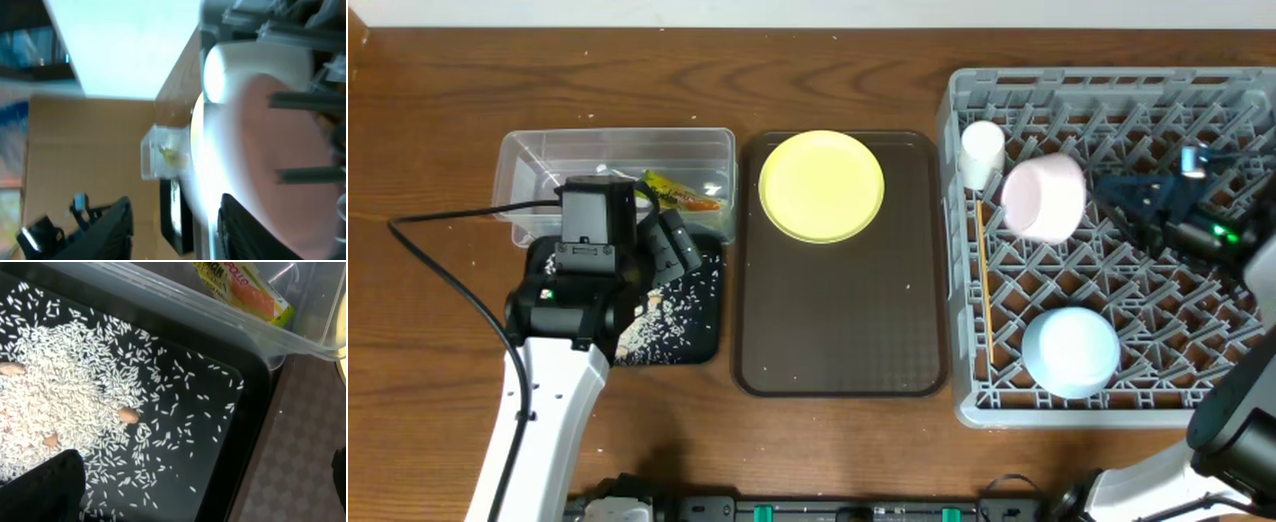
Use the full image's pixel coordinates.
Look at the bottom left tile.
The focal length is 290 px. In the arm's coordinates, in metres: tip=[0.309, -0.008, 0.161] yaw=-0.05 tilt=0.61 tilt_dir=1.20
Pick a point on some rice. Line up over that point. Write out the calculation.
Rice: pixel (88, 396)
Where the gripper would land: (163, 420)
Error right in the image ≈ -0.063 m
Error up in the image ≈ 0.020 m
Image right, in the arm's axes = (cos(yaw), sin(yaw)) = (cos(-0.05), sin(-0.05)) = (0.999, -0.050)
Image up, in the arm's axes = (-sin(yaw), cos(yaw)) = (0.050, 0.999)
Move = error right × image right + error up × image up = -0.063 × (0.999, -0.050) + 0.020 × (0.050, 0.999) = (-0.062, 0.023) m
New position = tip + move = (0.309, -0.008) + (-0.062, 0.023) = (0.247, 0.015) m
Distance to move = √((-0.062)² + 0.023²) = 0.066 m
Lined up already (within 0.02 m)? 0.066 ≥ 0.02, so no
